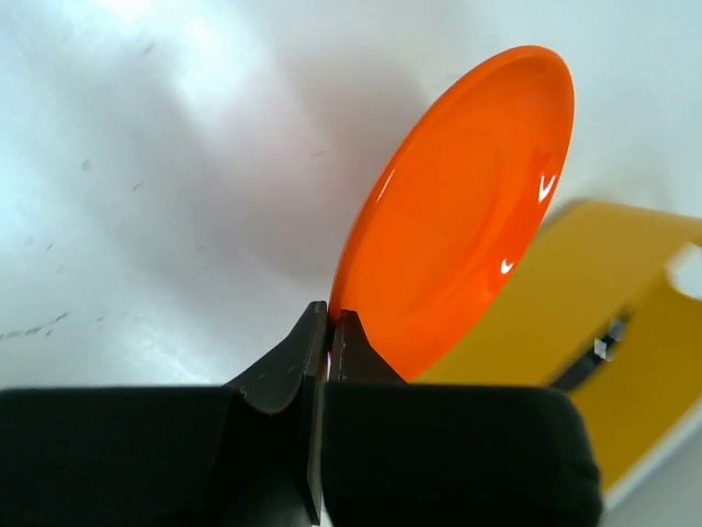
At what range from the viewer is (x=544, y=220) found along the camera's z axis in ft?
1.243

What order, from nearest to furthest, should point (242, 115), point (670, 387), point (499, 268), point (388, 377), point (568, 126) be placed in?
point (388, 377) → point (568, 126) → point (499, 268) → point (242, 115) → point (670, 387)

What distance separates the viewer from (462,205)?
192 millimetres

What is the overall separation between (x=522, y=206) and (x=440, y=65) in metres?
0.127

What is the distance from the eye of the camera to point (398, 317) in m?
0.196

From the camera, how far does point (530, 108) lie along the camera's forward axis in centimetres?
17.6

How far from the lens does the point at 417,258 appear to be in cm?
19.0

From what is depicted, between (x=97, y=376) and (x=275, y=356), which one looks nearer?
(x=275, y=356)

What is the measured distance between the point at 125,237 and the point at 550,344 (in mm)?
275

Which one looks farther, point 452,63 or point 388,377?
point 452,63

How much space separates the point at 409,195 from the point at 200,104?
0.142 m

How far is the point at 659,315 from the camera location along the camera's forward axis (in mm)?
437

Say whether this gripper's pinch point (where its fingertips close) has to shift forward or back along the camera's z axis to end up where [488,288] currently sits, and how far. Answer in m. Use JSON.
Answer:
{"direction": "forward", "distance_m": 0.079}

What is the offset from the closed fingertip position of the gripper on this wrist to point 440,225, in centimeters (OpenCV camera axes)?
(4.5, -3.5, 4.0)

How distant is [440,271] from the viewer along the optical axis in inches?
8.07

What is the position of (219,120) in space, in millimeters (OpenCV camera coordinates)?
(-75, -84, 245)

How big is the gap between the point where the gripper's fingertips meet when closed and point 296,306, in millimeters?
169

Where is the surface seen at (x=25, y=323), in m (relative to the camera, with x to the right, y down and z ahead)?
(-0.188, 0.032, 0.247)

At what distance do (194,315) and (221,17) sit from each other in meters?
0.178

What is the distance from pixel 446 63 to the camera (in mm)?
286

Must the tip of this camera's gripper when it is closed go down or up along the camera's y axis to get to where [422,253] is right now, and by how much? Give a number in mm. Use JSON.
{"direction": "up", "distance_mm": 23}

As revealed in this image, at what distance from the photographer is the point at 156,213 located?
0.824 feet

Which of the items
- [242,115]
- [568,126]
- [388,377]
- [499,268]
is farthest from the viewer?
[242,115]

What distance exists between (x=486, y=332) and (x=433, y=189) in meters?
0.184

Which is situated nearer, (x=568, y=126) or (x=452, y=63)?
(x=568, y=126)

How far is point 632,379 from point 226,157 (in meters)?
0.439

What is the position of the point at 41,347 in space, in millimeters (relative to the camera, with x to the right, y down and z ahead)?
(-186, 48, 255)
